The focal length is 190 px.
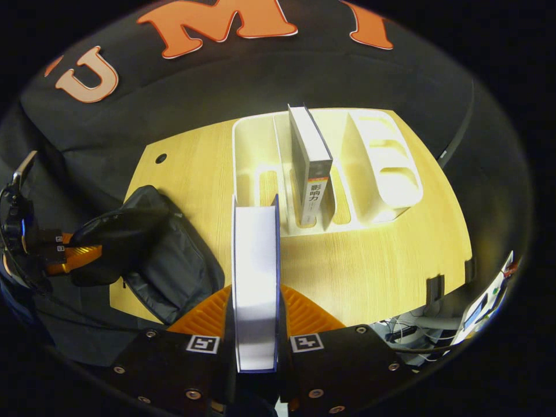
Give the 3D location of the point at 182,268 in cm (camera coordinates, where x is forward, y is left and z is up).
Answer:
(37.9, 22.2, -16.2)

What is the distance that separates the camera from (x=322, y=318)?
0.091 m

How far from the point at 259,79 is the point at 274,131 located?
26.9 centimetres

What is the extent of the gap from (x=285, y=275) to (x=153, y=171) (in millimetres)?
607

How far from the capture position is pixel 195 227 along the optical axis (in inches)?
17.21

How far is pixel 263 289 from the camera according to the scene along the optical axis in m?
0.121

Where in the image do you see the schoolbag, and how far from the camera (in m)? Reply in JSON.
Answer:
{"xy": [156, 255], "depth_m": 0.390}

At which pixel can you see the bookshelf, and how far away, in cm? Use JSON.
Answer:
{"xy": [336, 168], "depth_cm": 46.1}

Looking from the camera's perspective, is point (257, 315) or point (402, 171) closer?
point (257, 315)

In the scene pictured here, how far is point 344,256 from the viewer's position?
1.188ft

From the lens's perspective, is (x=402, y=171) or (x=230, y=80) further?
(x=230, y=80)

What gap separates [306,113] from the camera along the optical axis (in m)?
0.262

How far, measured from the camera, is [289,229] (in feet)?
1.323

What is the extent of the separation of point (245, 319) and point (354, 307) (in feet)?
0.990

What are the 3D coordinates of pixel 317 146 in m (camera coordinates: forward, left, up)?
(0.219, -0.052, 0.087)

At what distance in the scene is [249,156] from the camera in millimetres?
430

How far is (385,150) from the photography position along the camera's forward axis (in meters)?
0.301

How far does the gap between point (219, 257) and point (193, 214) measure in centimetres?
15.6

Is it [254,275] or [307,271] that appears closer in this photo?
[254,275]

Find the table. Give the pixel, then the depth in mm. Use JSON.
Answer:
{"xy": [161, 157], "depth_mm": 595}
